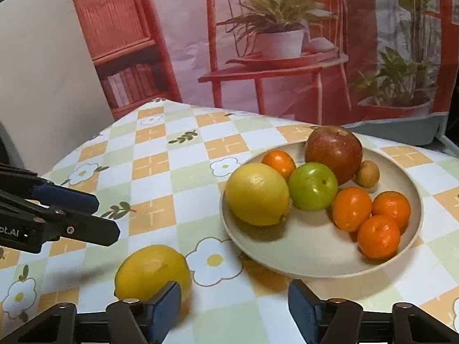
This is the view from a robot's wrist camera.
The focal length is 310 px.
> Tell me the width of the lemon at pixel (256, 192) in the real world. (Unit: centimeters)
5.8 cm
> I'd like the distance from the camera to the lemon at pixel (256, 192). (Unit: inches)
10.3 in
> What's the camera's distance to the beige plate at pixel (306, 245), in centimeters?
26.5 cm
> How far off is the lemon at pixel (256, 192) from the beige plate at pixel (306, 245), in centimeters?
6.5 cm
